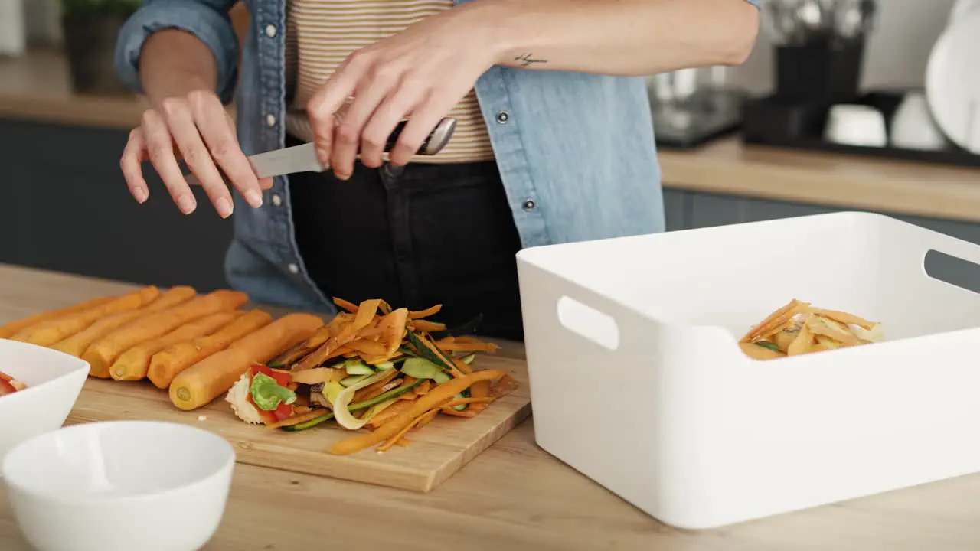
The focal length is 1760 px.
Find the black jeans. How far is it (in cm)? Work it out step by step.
Location: (415, 240)
Edges: (291, 201), (517, 272)
Size in the image = √((517 - 291)² + (272 - 201)²) = 237 px
True size ≈ 24.7 cm
Distance = focal length · true size / size in the image = 1760 · 24.7 / 237 = 183.4 cm
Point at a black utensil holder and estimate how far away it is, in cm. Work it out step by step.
Location: (819, 70)
Edges: (776, 77), (863, 63)
Size in the image = √((863 - 776)² + (77 - 63)²) = 88 px
True size ≈ 13.2 cm
Distance = focal length · true size / size in the image = 1760 · 13.2 / 88 = 264.0 cm
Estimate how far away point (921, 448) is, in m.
1.359
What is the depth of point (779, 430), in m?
1.302
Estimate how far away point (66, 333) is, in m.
1.615
